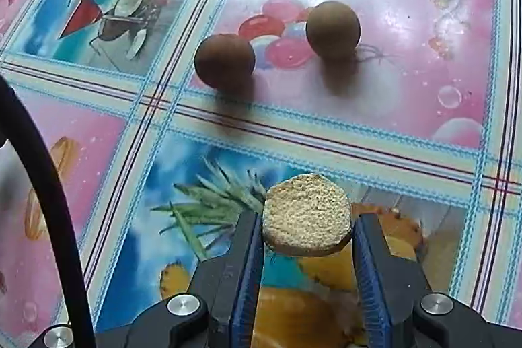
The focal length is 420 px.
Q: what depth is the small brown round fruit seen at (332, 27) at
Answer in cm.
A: About 16.0 centimeters.
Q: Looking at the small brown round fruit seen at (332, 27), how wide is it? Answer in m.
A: About 0.022 meters.
